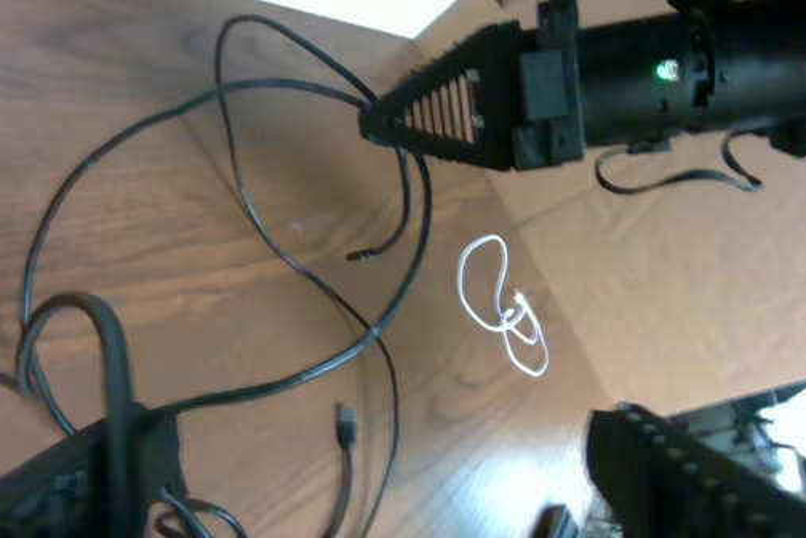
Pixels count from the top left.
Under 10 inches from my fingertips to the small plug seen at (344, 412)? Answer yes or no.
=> no
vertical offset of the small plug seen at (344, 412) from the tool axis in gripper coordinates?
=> 10.4 inches down
